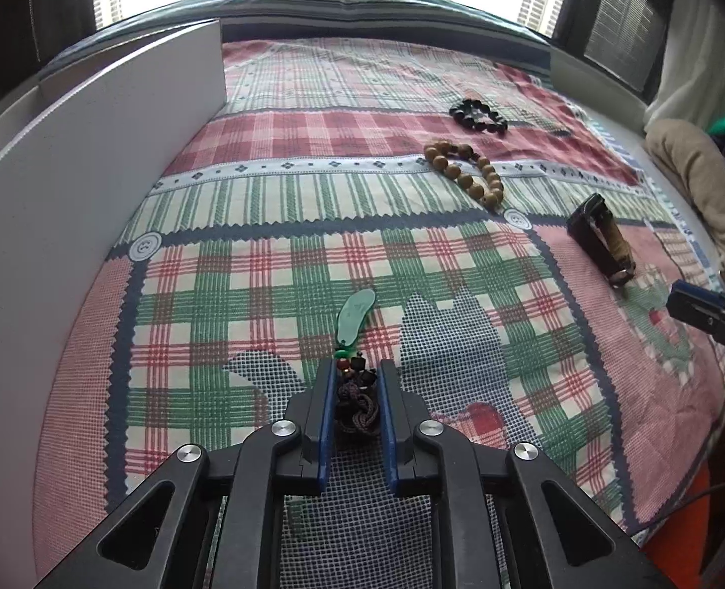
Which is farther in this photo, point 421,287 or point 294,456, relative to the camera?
point 421,287

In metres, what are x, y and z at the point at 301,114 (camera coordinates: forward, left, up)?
(0.247, 0.055, 0.165)

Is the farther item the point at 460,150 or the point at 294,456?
the point at 460,150

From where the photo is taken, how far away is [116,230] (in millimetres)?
147

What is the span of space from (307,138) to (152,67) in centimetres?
13.7

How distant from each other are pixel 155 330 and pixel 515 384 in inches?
6.73

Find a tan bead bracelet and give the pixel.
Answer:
[467, 171]

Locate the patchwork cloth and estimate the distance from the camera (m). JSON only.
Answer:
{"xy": [266, 269], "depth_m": 0.150}

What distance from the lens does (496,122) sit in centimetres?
26.3

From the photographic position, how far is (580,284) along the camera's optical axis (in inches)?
6.65

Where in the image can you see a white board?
(80, 168)

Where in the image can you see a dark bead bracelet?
(477, 116)

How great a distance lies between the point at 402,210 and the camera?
183 mm

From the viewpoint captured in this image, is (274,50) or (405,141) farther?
(274,50)

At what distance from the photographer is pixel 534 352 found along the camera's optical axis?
0.457ft

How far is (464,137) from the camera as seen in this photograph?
25.8cm

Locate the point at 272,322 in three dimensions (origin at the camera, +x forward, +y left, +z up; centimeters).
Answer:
(13.4, 4.0, -1.3)

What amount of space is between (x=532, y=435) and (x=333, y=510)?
9.1 cm

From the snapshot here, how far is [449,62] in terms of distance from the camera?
44.2cm

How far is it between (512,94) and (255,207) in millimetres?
483

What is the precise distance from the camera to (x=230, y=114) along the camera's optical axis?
0.788 ft

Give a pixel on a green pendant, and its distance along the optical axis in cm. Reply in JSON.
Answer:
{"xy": [355, 311], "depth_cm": 14.3}
